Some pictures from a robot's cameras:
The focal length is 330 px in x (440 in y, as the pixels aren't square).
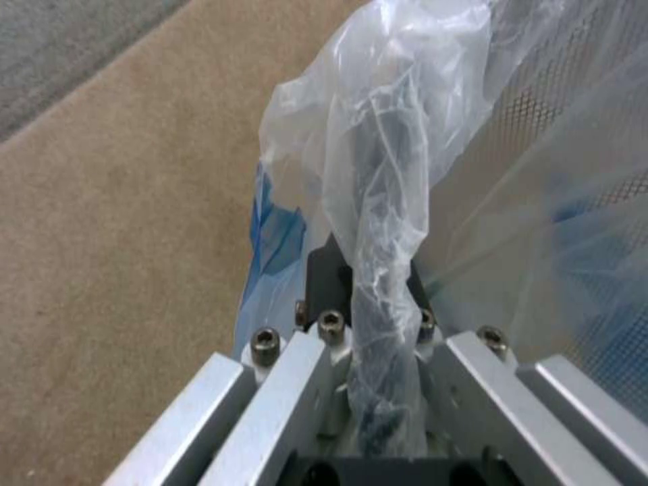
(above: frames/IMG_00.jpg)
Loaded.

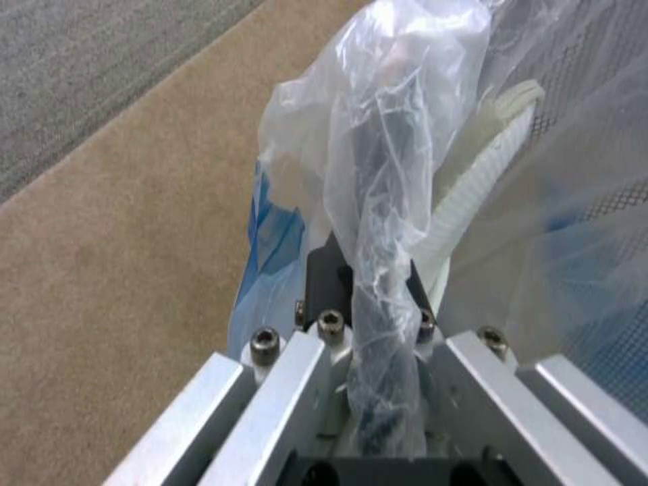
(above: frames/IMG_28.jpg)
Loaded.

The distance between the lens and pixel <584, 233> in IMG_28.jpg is 181 millimeters.
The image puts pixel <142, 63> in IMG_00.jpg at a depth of 453 millimeters.
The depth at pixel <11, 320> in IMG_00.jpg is 327 millimeters.
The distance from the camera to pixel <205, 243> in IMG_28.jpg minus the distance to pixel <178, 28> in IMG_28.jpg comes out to -162 millimeters.
